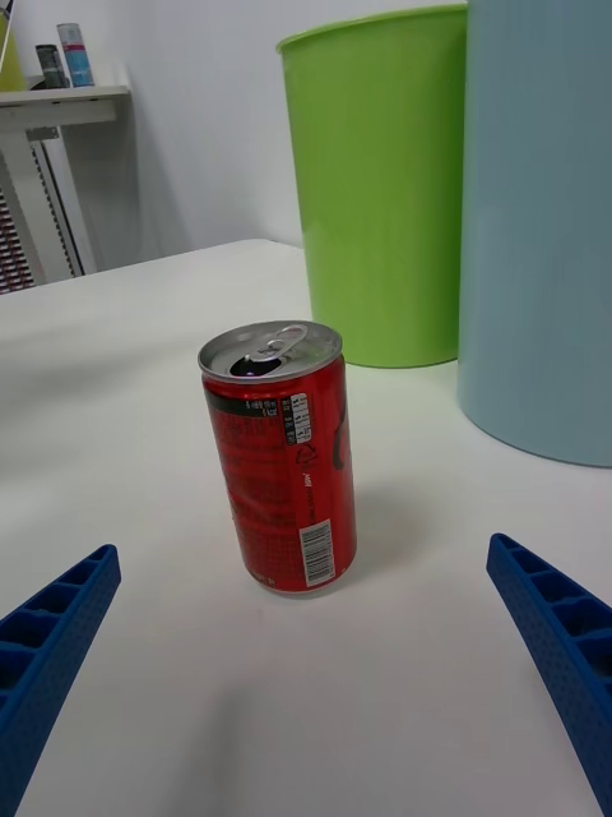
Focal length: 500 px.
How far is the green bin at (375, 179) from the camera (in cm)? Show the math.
True span ≈ 22.0 cm
Opposite edges: (371, 17), (416, 366)
Span in pixels = √((416 − 371)² + (366 − 17)²) = 352 px
Depth = focal length × true span / span in pixels = 500 × 22.0 / 352 = 31.2 cm
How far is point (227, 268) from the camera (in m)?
0.741
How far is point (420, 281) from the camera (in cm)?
35.4
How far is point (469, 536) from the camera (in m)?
0.230
